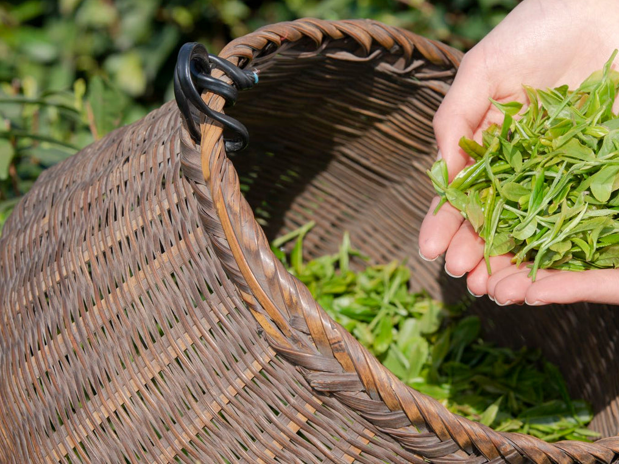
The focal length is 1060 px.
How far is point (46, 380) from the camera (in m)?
0.56
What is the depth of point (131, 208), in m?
0.56
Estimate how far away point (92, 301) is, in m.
0.56
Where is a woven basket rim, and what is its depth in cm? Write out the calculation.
Location: (353, 349)
Endpoints: (216, 71), (579, 459)
Apparent span = sqrt((579 - 216)^2 + (459 - 71)^2) = 531 px
Physical span: about 26.0 cm
Depth = focal length * physical span / apparent span = 1060 * 26.0 / 531 = 51.9 cm
